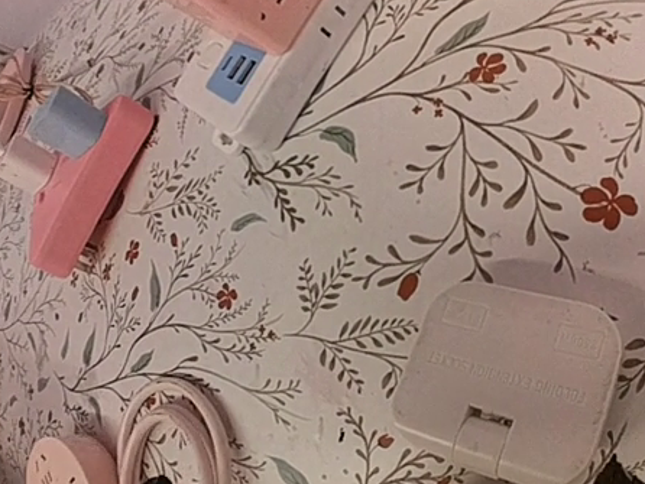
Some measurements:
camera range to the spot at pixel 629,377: 0.128 m
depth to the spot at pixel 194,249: 0.269 m
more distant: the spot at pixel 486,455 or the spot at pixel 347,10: the spot at pixel 347,10
